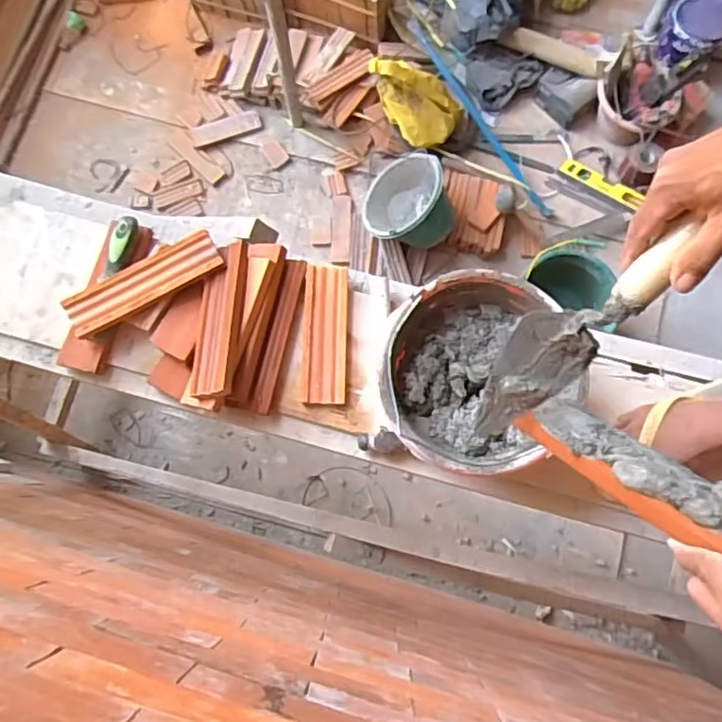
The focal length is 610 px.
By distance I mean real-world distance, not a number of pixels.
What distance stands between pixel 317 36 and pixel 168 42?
519 millimetres

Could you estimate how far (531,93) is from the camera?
80.97 inches

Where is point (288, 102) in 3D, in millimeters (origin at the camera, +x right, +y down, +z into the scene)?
(-236, -843, 1996)

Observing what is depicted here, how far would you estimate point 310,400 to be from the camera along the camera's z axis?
2.831 feet

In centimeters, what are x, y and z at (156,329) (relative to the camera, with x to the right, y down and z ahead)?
(-28.8, -4.4, 86.0)

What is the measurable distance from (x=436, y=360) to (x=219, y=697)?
1.439ft

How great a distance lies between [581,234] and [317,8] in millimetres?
1130

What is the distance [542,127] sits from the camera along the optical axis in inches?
81.05

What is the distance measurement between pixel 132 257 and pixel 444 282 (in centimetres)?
45.9

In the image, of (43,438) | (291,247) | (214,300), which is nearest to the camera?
(214,300)

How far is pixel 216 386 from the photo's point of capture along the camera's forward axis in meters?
0.80

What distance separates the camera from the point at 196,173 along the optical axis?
200.6 cm

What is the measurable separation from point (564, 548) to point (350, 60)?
1.65 metres

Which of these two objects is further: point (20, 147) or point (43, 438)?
point (20, 147)

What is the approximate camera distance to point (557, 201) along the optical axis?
199.4 centimetres

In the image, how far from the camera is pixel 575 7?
2138mm

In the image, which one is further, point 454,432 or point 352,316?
point 352,316

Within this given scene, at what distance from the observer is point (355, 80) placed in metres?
1.97

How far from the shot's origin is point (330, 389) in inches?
34.24

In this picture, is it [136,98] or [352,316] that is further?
[136,98]

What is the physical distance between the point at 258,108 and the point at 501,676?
5.971 feet

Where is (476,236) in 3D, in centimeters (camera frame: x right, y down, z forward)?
(36.3, -38.9, 191.6)

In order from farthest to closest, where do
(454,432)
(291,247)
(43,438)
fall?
(291,247) → (43,438) → (454,432)
